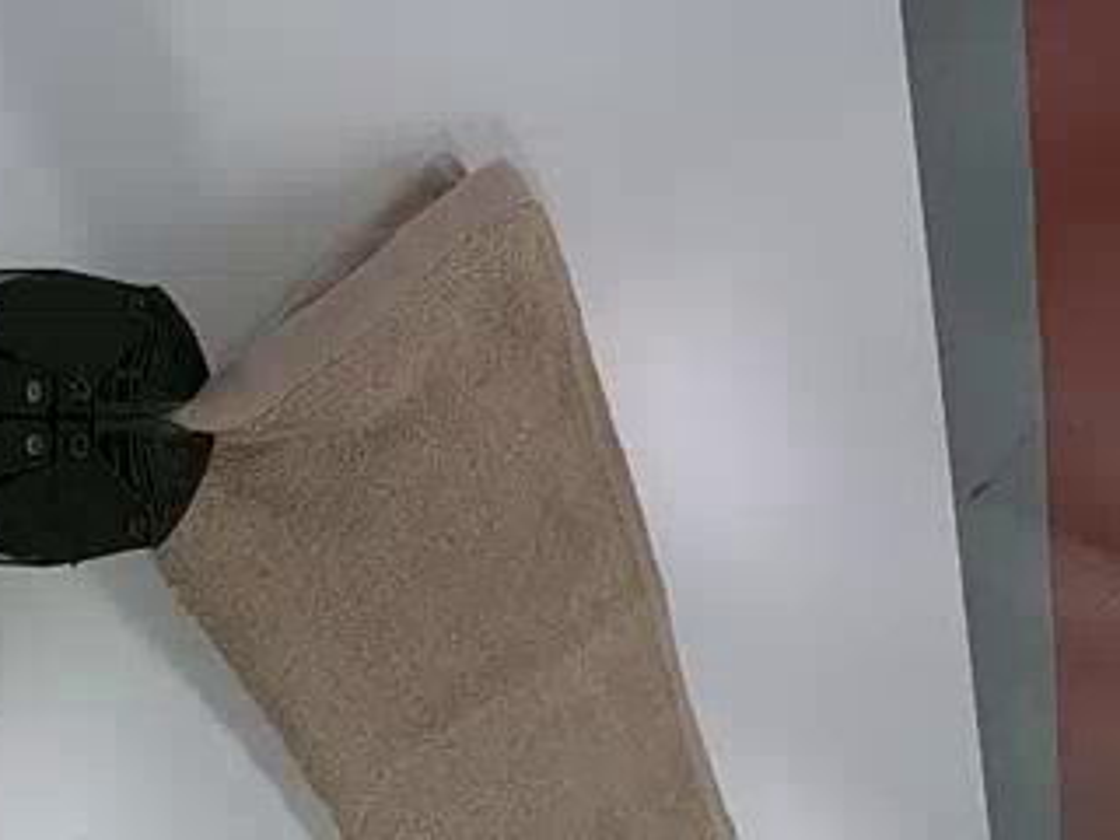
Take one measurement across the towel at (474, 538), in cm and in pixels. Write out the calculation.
True span ≈ 18.9 cm
Endpoints: (199, 624), (630, 490)
Span in the image = √((630 − 199)² + (624 − 490)²) = 451 px
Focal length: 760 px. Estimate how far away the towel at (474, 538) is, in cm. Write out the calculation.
Distance from the camera = focal length × true span ÷ span in the image = 760 × 18.9 ÷ 451 = 31.8 cm
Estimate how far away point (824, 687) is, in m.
0.442
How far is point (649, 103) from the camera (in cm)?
30.0
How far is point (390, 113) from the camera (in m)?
0.262
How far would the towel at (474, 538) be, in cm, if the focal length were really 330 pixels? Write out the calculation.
Distance from the camera = focal length × true span ÷ span in the image = 330 × 18.9 ÷ 451 = 13.8 cm
